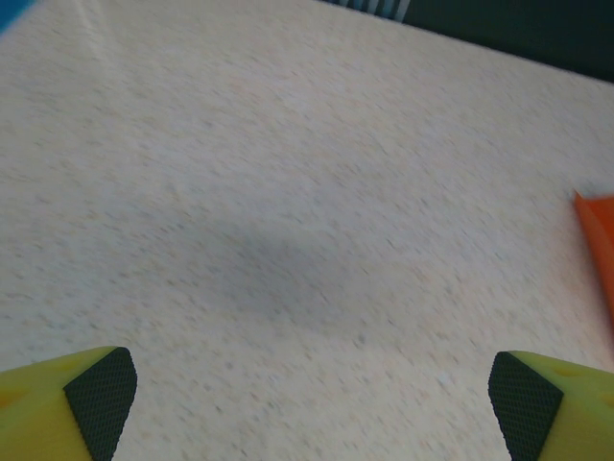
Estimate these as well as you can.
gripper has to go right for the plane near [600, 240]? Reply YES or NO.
YES
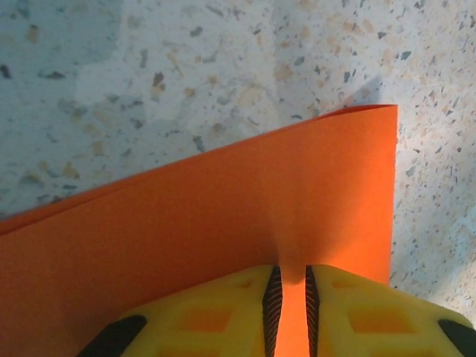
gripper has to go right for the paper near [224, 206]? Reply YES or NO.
NO
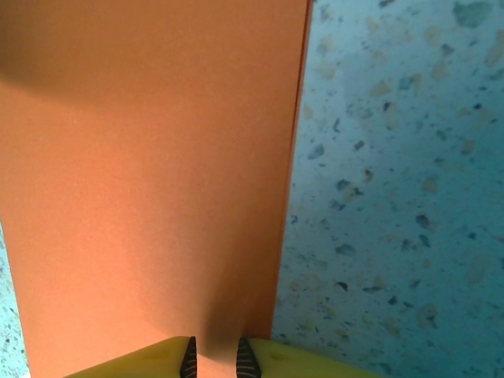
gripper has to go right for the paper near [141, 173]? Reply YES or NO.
NO
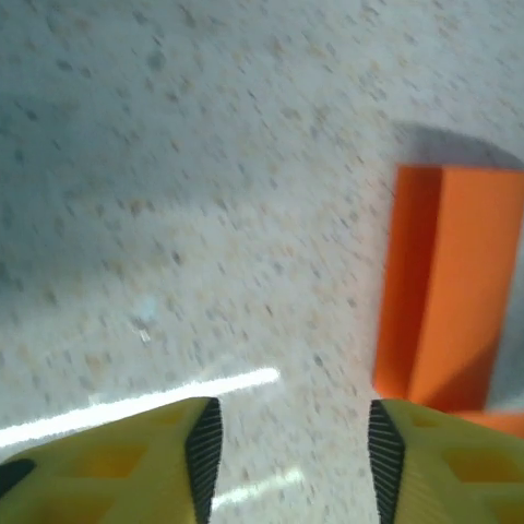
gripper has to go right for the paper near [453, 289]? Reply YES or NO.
YES
